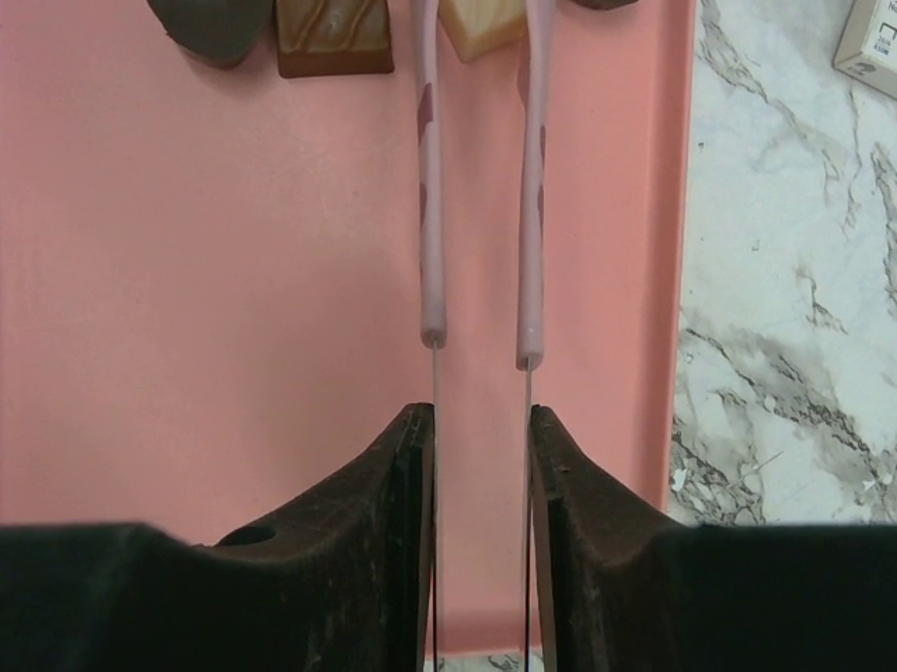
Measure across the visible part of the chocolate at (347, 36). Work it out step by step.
Real size ≈ 3.2 cm
Edges: (280, 39), (390, 35)
Size in pixels = √((390 - 280)² + (39 - 35)²) = 110 px
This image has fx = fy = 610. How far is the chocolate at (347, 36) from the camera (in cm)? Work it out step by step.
Distance from the camera = focal length · real size / size in pixels = 610 · 3.2 / 110 = 17.7 cm
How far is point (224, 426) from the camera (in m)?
0.195
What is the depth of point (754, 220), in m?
0.230
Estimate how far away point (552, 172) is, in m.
0.210
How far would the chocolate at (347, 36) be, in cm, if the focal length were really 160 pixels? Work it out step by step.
Distance from the camera = focal length · real size / size in pixels = 160 · 3.2 / 110 = 4.7 cm
